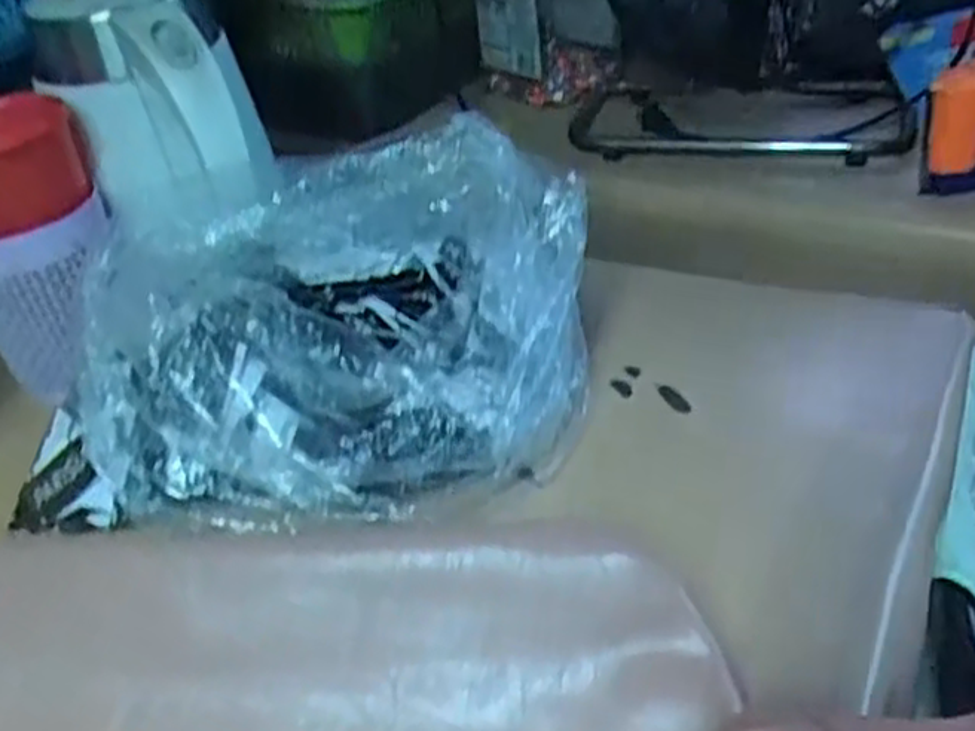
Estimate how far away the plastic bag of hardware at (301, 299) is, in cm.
51.0
